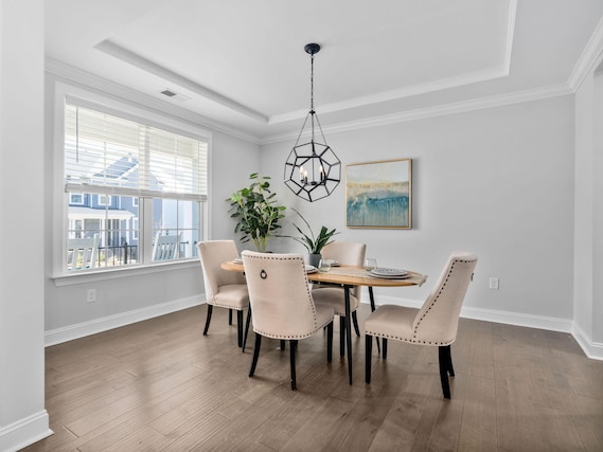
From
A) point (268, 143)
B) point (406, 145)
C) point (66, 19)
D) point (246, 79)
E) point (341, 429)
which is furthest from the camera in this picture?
point (268, 143)

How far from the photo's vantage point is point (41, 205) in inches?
64.7

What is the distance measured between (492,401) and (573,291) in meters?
2.09

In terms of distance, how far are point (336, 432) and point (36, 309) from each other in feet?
5.52

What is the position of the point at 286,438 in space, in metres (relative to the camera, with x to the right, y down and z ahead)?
(-0.08, 1.11, 1.69)

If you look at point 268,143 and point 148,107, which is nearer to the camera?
point 148,107

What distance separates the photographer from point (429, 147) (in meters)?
4.05

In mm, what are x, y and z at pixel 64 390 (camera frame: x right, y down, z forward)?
(-1573, 1087, 2107)

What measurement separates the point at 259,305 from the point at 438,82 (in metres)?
2.98

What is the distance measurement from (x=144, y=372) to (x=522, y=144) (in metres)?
4.27

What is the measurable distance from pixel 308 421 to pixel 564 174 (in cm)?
351

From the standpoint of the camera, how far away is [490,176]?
12.2 feet

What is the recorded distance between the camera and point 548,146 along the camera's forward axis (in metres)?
3.46

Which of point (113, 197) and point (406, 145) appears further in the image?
point (406, 145)

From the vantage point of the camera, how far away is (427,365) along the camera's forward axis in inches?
101

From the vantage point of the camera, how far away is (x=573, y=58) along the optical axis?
2815mm

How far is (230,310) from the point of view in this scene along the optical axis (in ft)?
11.2

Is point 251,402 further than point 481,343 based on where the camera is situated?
No

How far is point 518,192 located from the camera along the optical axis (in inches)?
141

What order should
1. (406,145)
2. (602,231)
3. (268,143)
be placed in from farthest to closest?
(268,143) > (406,145) > (602,231)

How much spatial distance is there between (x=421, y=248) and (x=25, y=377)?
3864 millimetres

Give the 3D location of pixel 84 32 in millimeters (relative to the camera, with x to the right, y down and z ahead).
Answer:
(-1636, -1458, 2397)

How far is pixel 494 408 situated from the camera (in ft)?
6.56
